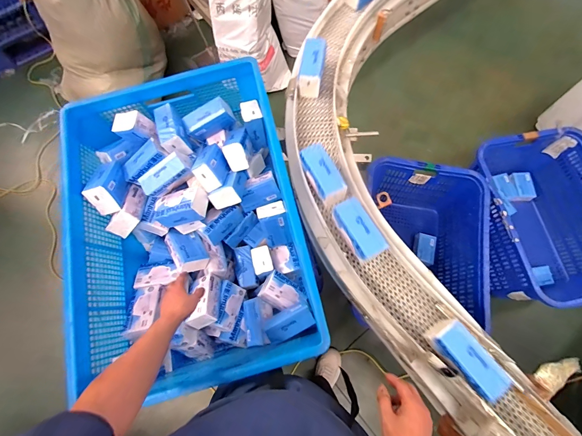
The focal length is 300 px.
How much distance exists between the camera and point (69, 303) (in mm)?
664

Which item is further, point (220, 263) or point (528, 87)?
point (528, 87)

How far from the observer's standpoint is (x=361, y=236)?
2.182 ft

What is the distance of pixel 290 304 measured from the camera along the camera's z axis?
3.014 feet

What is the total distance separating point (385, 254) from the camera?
2.401 ft

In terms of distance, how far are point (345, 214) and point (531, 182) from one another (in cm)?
136.4

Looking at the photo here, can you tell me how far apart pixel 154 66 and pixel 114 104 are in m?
1.028

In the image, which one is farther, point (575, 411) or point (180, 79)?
point (575, 411)

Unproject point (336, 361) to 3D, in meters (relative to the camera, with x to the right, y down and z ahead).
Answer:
(0.200, 0.632, 1.315)

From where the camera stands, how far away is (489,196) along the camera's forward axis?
120.5 centimetres

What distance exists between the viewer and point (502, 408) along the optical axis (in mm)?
625

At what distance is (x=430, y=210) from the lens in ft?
4.926

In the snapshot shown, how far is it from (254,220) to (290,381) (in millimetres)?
561

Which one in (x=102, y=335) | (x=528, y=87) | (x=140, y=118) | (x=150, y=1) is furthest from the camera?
(x=150, y=1)

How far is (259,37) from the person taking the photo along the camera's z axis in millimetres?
1530

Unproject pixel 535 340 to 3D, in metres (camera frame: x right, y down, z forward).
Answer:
(1.098, 0.553, 1.345)

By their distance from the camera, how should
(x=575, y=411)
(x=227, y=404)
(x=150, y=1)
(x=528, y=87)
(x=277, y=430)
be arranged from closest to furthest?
(x=277, y=430)
(x=227, y=404)
(x=575, y=411)
(x=528, y=87)
(x=150, y=1)

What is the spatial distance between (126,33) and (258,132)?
1.067 m

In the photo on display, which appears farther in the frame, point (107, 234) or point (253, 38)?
point (253, 38)

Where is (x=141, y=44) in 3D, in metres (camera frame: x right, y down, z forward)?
(-0.764, -0.886, 1.527)

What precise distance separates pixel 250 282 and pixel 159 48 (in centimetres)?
146.5

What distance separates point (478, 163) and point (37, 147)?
93.02 inches

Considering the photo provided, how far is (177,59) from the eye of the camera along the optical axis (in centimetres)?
204.9
